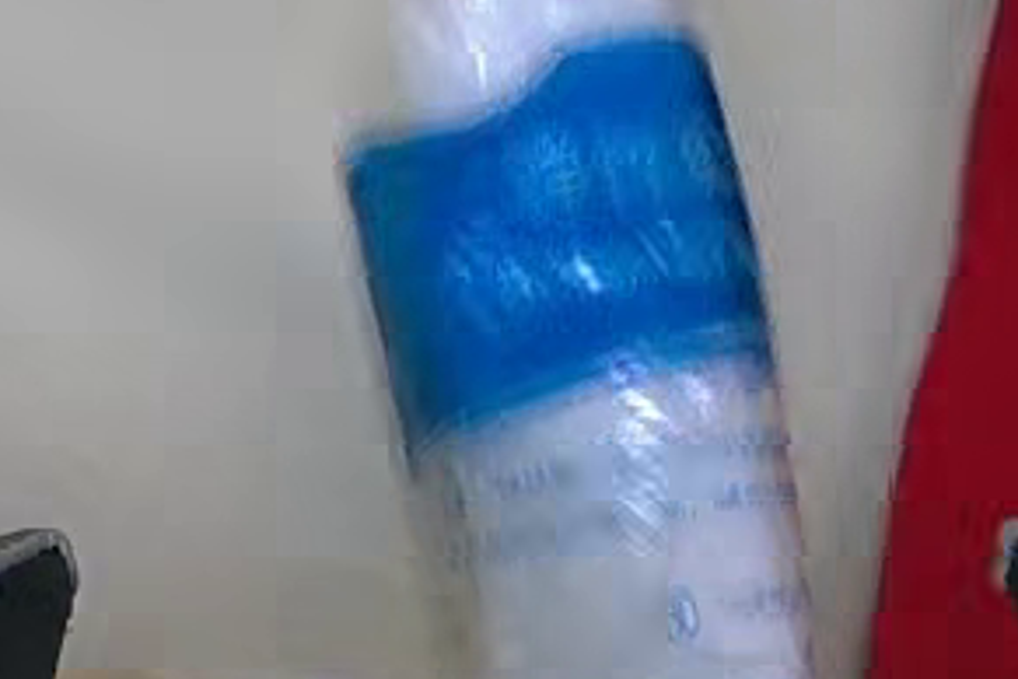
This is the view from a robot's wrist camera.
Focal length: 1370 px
For a 5 cm opening, is the blue label @ (564, 239) narrow enough? Yes or no? Yes
